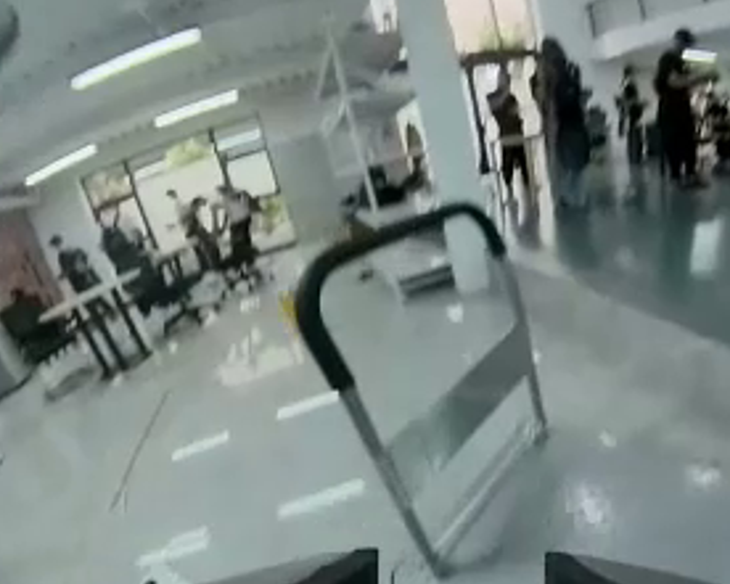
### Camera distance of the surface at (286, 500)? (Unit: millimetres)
~1312 millimetres

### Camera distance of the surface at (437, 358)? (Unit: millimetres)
~1984 millimetres

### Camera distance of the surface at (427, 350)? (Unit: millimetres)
~2090 millimetres

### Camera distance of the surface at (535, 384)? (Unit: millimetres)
~899 millimetres

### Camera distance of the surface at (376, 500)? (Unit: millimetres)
~1172 millimetres

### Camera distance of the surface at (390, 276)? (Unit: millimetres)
~2965 millimetres

